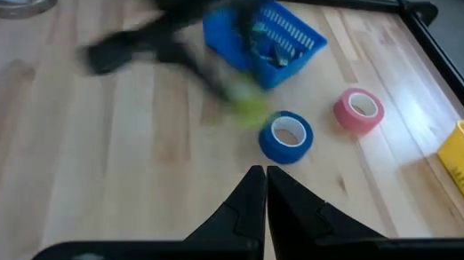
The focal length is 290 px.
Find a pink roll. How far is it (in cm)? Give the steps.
Location: (358, 107)
Edges: (342, 95), (373, 126)
Apparent span = √((373 − 342)² + (126 − 95)²) = 44 px
Real span ≈ 5.8 cm
Depth = focal length × real span / apparent span = 290 × 5.8 / 44 = 38.2 cm
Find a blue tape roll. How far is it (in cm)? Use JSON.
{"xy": [285, 153], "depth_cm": 32.5}
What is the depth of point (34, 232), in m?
0.247
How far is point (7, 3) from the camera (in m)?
0.367
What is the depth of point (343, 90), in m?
0.435
